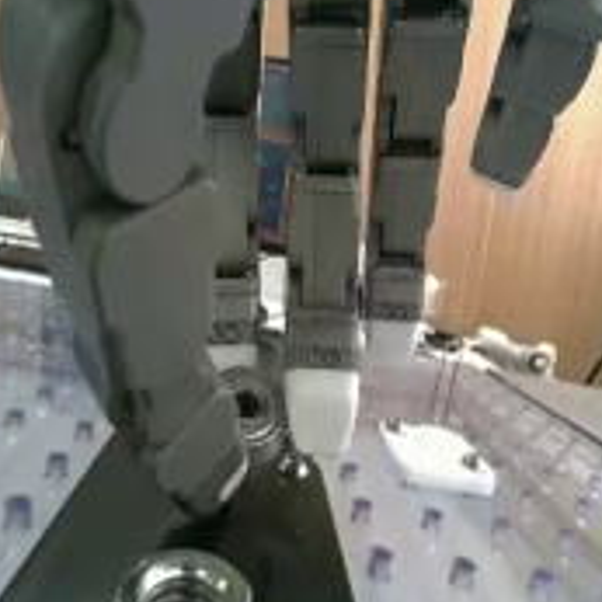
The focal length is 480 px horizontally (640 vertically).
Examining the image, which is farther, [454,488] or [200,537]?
[454,488]

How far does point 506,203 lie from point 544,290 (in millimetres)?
463

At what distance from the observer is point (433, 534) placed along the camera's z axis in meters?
0.149

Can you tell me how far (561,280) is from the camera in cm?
277.9

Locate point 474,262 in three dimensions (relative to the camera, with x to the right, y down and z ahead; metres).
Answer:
(0.961, -0.159, 2.633)

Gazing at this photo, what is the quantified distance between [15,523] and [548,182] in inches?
119.56

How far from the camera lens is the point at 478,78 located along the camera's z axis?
8.278ft

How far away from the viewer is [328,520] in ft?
0.420

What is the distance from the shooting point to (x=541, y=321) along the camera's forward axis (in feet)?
9.122

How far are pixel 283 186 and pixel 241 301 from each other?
877 mm

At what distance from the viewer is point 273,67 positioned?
1.026 metres

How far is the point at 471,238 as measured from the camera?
8.575ft

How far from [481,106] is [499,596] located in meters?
2.719

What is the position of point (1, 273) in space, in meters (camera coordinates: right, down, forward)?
(-0.493, -0.035, 0.780)

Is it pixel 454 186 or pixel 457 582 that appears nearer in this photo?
pixel 457 582

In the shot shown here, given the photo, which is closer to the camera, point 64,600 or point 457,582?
point 64,600

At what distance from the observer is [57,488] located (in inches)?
5.28
